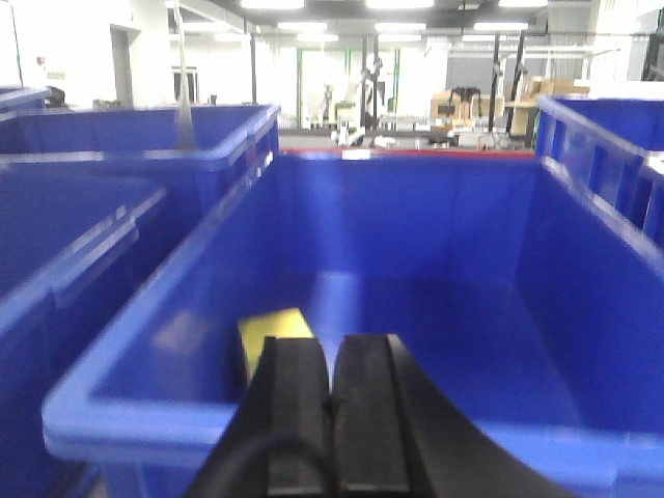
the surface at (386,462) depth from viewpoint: 0.077 metres
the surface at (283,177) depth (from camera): 0.652 metres
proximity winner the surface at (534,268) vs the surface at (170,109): the surface at (534,268)
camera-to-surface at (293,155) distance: 0.643 metres
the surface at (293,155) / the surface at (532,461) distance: 0.493 metres
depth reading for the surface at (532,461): 0.204 metres
